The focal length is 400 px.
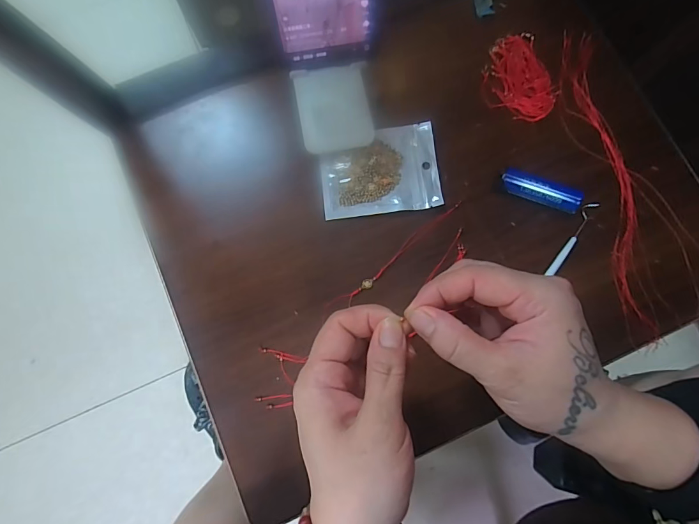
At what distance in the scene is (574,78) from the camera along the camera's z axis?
38.1 centimetres

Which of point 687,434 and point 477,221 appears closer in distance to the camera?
point 687,434

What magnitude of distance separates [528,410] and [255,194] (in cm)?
28.3

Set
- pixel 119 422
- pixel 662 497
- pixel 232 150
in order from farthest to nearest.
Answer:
pixel 119 422
pixel 232 150
pixel 662 497

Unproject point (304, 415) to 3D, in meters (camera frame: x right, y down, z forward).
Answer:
(-0.023, 0.081, 0.210)

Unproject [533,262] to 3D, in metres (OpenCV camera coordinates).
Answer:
(0.163, 0.000, 0.350)

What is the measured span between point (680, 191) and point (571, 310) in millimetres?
259

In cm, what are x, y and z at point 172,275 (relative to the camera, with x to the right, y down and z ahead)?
(-15.7, 1.2, 35.7)

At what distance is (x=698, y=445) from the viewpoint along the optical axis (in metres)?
0.204

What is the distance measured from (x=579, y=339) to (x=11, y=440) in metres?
0.934

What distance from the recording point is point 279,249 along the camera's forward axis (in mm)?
364

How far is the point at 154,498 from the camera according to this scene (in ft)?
2.310

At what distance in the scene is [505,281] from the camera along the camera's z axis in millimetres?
213

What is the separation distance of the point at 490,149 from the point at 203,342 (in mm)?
311

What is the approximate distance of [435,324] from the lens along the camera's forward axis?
0.215 meters

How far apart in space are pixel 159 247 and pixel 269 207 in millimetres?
104

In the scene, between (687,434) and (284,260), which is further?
(284,260)

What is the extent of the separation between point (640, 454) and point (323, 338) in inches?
7.01

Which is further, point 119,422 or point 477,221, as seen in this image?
point 119,422

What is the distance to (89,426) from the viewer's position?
712 millimetres

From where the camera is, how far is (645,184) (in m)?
0.361

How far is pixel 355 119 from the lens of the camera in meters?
0.374

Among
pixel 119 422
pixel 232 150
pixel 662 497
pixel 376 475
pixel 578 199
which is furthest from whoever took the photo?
pixel 119 422
